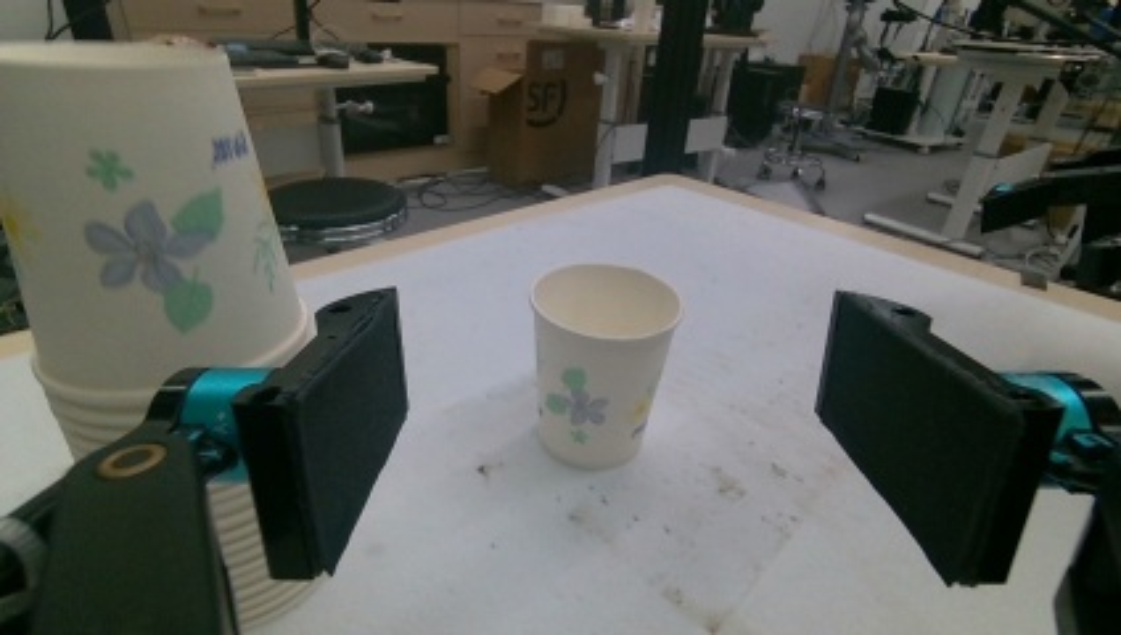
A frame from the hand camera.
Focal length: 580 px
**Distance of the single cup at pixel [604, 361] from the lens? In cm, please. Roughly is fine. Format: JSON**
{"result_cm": 24}

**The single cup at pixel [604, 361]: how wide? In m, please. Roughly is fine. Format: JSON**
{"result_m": 0.05}

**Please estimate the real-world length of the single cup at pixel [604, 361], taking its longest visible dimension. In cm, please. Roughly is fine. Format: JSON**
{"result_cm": 10}

